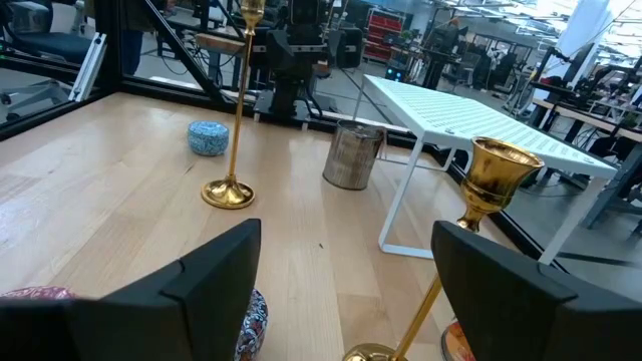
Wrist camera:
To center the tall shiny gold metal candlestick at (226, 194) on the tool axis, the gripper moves 12.6 cm left and 10.2 cm down.
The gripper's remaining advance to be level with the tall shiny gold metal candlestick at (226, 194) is 27.4 cm.
